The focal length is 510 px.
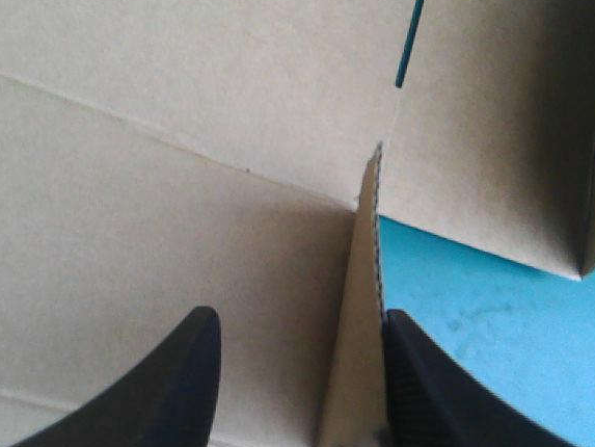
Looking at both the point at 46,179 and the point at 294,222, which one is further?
the point at 294,222

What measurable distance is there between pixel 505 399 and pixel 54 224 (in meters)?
0.196

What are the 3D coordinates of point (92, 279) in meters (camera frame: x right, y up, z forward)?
(-0.072, -0.019, 0.181)

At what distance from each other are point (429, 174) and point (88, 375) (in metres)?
0.161

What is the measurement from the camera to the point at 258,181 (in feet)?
0.677

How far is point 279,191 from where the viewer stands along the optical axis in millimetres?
209

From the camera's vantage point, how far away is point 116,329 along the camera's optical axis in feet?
0.593

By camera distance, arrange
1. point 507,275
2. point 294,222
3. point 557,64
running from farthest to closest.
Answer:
point 557,64, point 507,275, point 294,222

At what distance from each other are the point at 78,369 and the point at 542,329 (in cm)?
19.7

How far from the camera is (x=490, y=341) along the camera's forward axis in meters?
0.230

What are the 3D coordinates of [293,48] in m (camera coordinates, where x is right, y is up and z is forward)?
(-0.002, 0.076, 0.221)

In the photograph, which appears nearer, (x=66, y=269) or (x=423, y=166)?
(x=66, y=269)

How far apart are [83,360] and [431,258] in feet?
0.474

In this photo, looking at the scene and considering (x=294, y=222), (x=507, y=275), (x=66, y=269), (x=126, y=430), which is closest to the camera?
(x=126, y=430)

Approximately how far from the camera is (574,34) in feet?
0.915

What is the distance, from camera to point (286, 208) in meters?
0.208

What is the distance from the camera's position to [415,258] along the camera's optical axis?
0.737 feet

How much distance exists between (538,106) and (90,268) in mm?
224

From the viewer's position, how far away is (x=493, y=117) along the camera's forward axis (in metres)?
0.252

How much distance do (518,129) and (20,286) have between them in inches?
9.00

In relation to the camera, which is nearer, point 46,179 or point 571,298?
point 46,179

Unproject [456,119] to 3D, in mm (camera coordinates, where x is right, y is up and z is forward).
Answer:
(75, 50, 244)

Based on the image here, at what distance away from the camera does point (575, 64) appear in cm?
27.6
